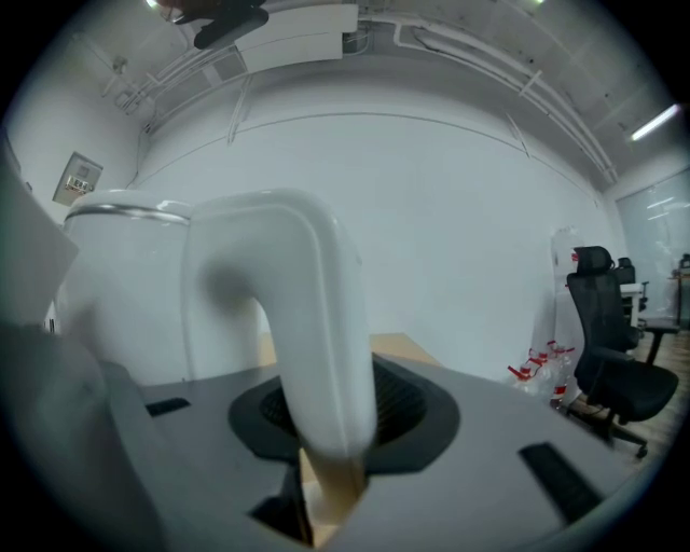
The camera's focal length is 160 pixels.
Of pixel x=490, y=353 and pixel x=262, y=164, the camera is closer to pixel x=490, y=353.
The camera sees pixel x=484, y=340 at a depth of 0.677 m.
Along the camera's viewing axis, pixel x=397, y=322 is 0.700 m out.
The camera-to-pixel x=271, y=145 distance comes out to 0.803 m.
